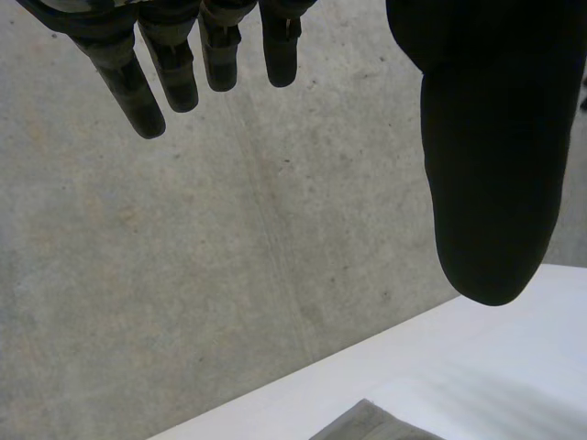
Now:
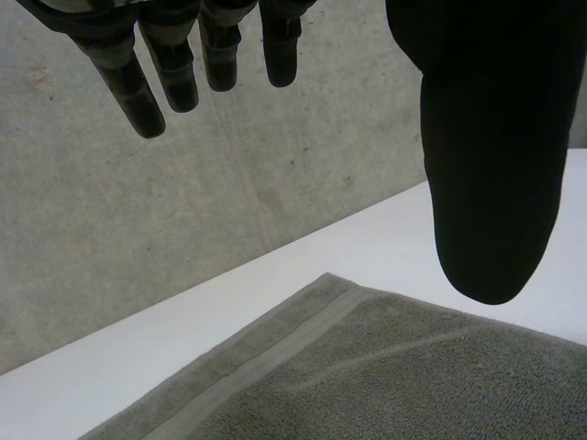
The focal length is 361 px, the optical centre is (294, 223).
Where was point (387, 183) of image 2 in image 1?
[423, 297]
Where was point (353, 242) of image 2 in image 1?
[391, 363]
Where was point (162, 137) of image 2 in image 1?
[220, 260]
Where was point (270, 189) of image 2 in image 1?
[312, 304]
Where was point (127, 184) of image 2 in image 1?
[188, 301]
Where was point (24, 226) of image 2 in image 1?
[99, 338]
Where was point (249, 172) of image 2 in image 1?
[293, 289]
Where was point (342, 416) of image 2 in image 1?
out of view
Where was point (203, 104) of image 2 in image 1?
[256, 231]
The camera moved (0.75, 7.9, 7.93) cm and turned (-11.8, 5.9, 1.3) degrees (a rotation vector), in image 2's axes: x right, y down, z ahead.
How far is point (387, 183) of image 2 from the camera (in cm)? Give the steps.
Same point in image 1: (423, 297)
Lens distortion: small
With the camera's turn undone = (423, 297) rotated by (11.8, -5.9, -1.3) degrees = (381, 218)
Shift in y = 218 - 183 = 35 px
Pixels from centre = 218 - 223 = -5 px
Depth = (focal length × move down - pixels from centre × move ahead) / shift = (361 × 7.9 - (-5) × 7.93) / 35 = (2851.9 - (-39.65)) / 35 = 2891.55 / 35 = 82.6 cm
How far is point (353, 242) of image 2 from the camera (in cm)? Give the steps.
Same point in image 1: (391, 363)
Lens distortion: small
With the camera's turn undone = (391, 363) rotated by (11.8, -5.9, -1.3) degrees = (350, 279)
Shift in y = 279 - 242 = 37 px
Pixels from centre = 279 - 223 = 56 px
Depth = (focal length × move down - pixels from centre × move ahead) / shift = (361 × 7.9 - 56 × 7.93) / 37 = (2851.9 - 444.08) / 37 = 2407.82 / 37 = 65.1 cm
